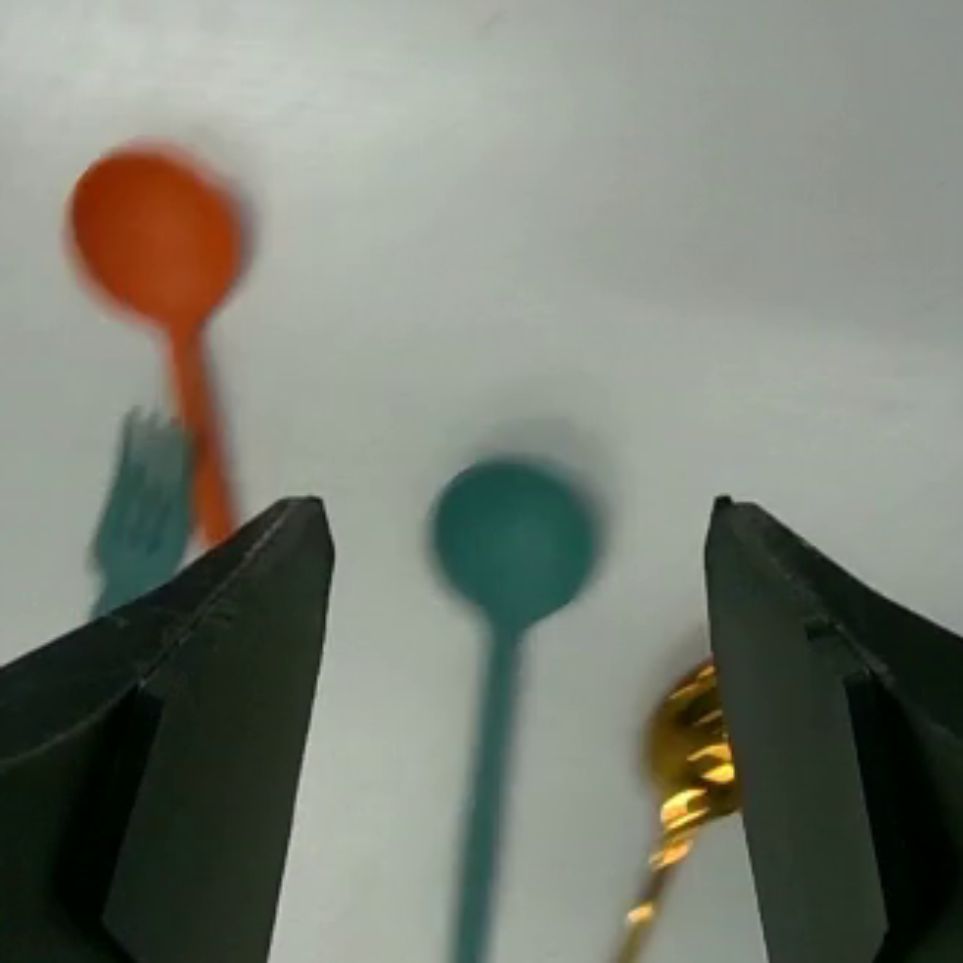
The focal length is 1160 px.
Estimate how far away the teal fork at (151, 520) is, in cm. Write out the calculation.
Actual size: about 2.2 cm
Edges: (103, 509), (189, 530)
Size in pixels = sqrt((189 - 103)^2 + (530 - 509)^2) = 89 px
Depth = focal length * actual size / size in pixels = 1160 * 2.2 / 89 = 28.7 cm
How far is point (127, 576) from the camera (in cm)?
28.7
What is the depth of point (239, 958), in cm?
10.4
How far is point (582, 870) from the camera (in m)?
0.286
